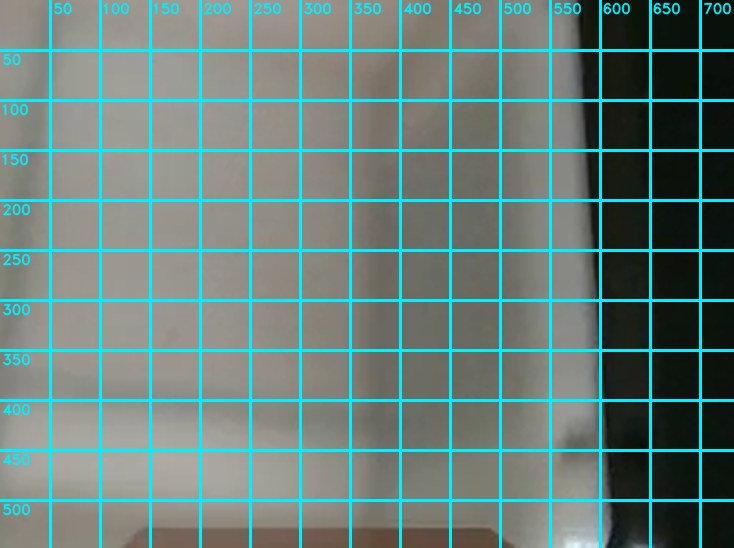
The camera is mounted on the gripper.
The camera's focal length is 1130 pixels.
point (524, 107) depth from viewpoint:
8 inches
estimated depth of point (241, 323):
10 inches
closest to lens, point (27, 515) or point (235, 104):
point (27, 515)
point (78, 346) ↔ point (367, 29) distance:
4 inches
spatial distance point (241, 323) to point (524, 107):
3 inches
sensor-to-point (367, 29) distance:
11 inches
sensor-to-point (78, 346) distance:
10 inches
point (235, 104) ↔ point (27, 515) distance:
4 inches
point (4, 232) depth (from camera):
10 inches
